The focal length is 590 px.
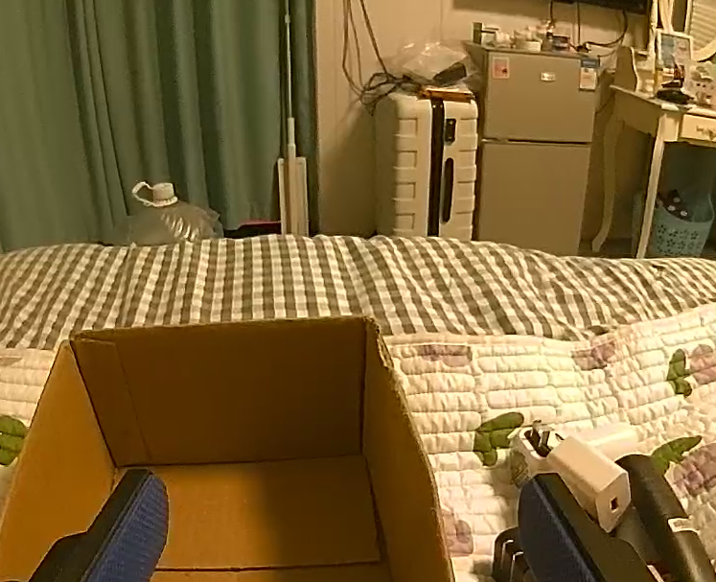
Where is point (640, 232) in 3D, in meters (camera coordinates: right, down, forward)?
(1.025, -0.222, 1.964)

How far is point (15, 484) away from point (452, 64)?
69.78 inches

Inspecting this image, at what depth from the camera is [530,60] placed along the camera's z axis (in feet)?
5.652

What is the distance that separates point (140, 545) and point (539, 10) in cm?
228.7

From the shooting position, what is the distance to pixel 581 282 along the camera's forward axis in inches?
23.55

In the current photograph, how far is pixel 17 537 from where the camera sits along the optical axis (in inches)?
8.41

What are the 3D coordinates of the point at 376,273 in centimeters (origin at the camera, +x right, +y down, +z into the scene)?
(1.7, -1.6, 54.6)

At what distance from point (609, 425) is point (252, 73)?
2018 millimetres

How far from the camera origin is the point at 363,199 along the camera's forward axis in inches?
91.06

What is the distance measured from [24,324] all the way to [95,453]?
7.90 inches

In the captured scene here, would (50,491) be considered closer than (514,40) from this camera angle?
Yes

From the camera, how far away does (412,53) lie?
1788 millimetres

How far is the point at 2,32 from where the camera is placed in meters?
1.375

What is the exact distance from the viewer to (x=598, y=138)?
83.05 inches

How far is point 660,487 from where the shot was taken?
1.097 feet

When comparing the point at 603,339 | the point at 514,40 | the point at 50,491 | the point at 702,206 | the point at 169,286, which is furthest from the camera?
the point at 702,206

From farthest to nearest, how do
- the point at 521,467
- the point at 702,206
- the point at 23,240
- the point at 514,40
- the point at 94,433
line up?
1. the point at 702,206
2. the point at 514,40
3. the point at 23,240
4. the point at 521,467
5. the point at 94,433

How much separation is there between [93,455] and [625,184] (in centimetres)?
225.8

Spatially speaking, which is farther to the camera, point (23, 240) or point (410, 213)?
point (410, 213)

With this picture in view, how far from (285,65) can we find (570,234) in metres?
1.226

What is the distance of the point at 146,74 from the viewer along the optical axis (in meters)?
2.037

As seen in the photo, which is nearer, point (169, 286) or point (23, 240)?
point (169, 286)

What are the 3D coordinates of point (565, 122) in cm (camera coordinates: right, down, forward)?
(68.6, -56.4, 182.3)
